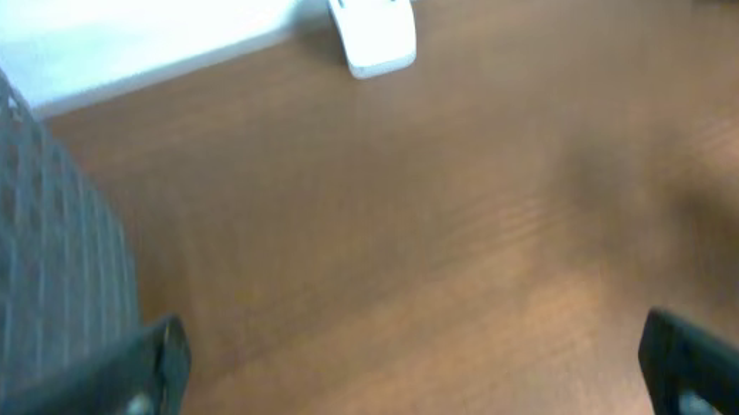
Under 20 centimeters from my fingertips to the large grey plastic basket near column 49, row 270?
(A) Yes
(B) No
B
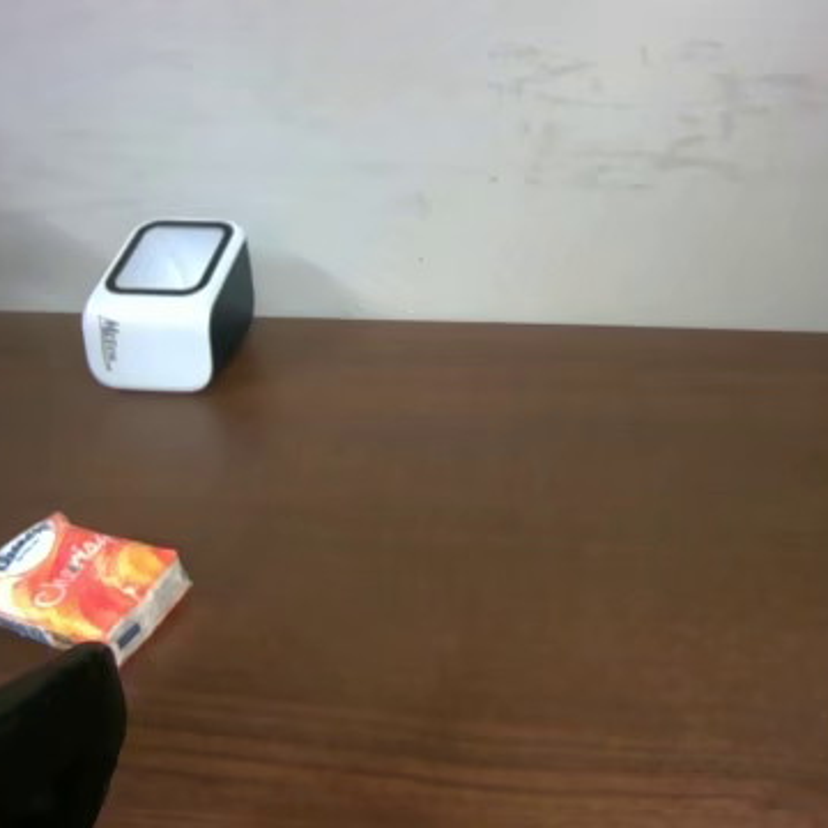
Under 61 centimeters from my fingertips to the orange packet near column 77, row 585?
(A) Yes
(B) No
A
